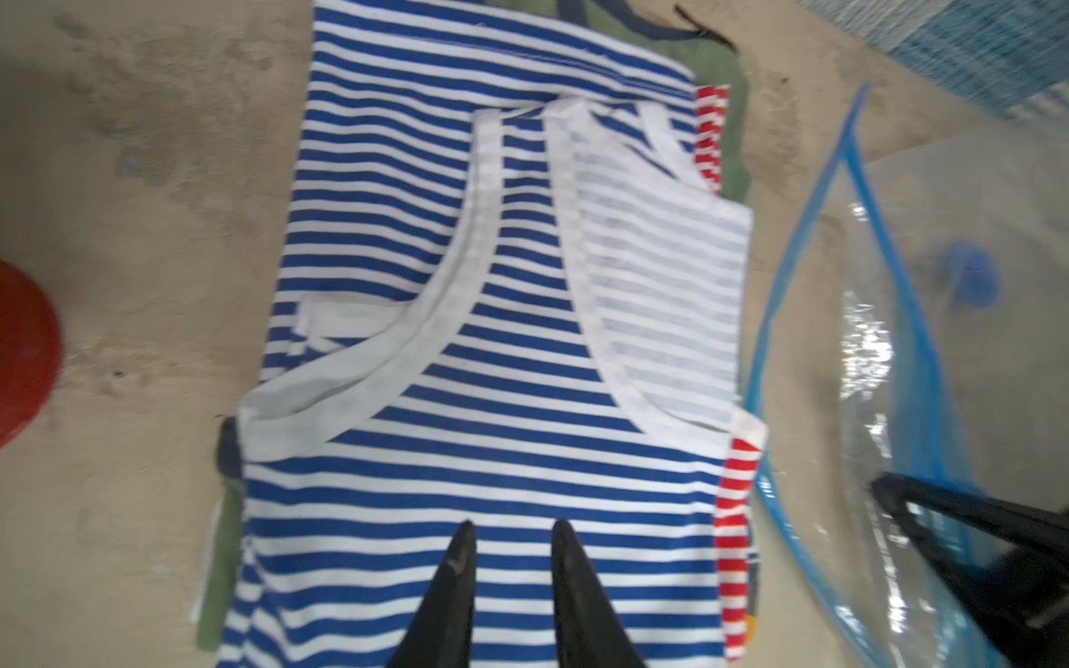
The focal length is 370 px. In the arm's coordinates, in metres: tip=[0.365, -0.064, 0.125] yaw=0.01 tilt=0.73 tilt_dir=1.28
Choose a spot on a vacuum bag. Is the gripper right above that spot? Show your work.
Vacuum bag: pixel (868, 358)
Going straight down, the gripper lands at: (476, 486)
Gap right in the image ≈ 0.296 m
Gap up in the image ≈ 0.064 m
Image right, in the arm's axes = (cos(yaw), sin(yaw)) = (cos(0.01), sin(0.01)) = (1.000, 0.010)
Image up, in the arm's axes = (-sin(yaw), cos(yaw)) = (-0.010, 1.000)
Move = gap right · image right + gap up · image up = 0.296 · (1.000, 0.010) + 0.064 · (-0.010, 1.000) = (0.295, 0.067) m
Goal = tip + move = (0.365, -0.064) + (0.295, 0.067) = (0.660, 0.003) m
Distance to move = √(0.295² + 0.067²) = 0.303 m
Lined up (within 0.02 m)? 0.303 ≥ 0.02, so no
